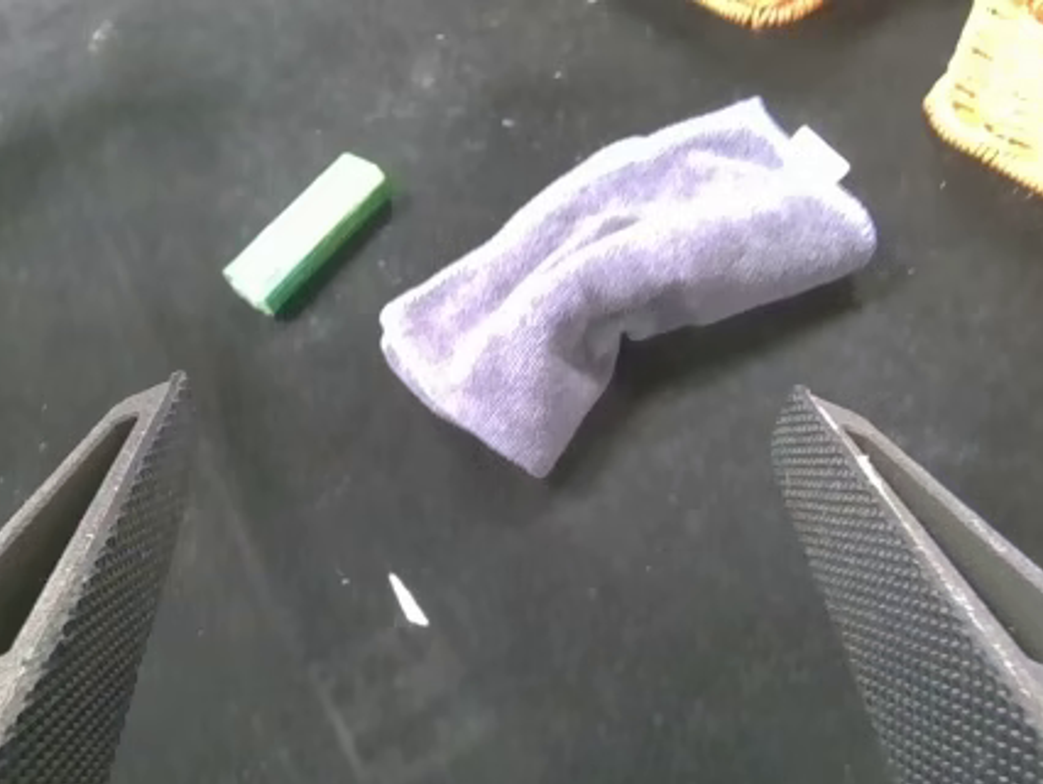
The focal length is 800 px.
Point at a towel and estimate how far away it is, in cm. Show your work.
Pixel: (694, 224)
Edge pixels: (432, 406), (806, 159)
Apparent span = sqrt((806 - 432)^2 + (406 - 159)^2) = 448 px
True span: about 16.4 cm
Depth = focal length * true span / apparent span = 800 * 16.4 / 448 = 29.3 cm
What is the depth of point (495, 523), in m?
0.29
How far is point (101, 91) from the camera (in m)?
0.47
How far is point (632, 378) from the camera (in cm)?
29.7
